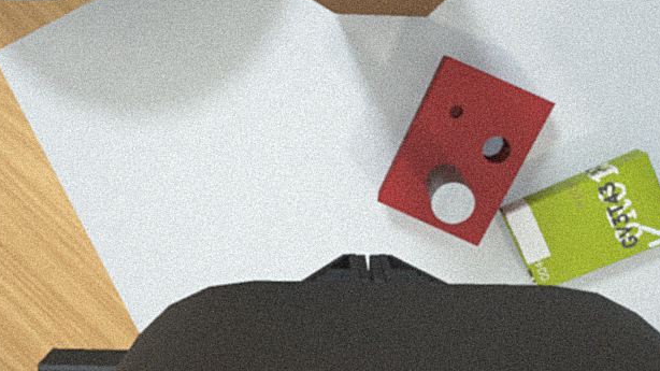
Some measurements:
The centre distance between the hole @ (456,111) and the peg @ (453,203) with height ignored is 0.03 m.
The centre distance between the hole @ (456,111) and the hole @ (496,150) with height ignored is 0.02 m.
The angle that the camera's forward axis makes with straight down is 14°.
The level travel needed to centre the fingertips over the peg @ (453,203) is 0.03 m.
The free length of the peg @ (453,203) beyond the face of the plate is 0.03 m.
